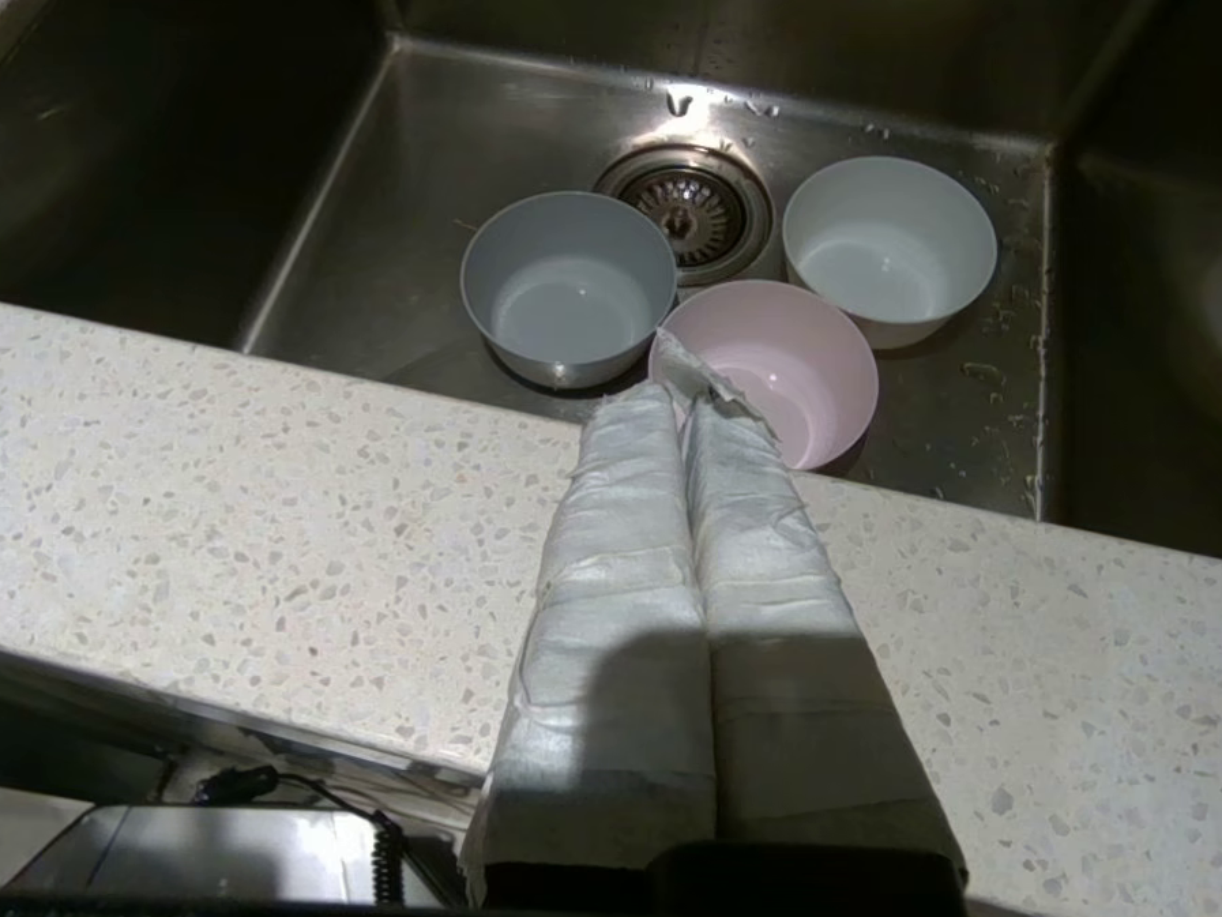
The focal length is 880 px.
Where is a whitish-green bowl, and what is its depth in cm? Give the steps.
Pixel: (887, 245)
Endpoints: (813, 173), (964, 307)
Size in the image = √((964 - 813)² + (307 - 173)²) = 202 px
True size ≈ 12.0 cm
Distance = focal length × true size / size in the image = 880 × 12.0 / 202 = 52.3 cm
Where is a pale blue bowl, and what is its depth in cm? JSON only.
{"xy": [568, 285], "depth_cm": 53.0}
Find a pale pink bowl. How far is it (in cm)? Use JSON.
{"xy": [779, 363], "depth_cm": 48.8}
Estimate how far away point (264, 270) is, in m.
0.521
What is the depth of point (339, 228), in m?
0.550
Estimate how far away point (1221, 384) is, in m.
0.349
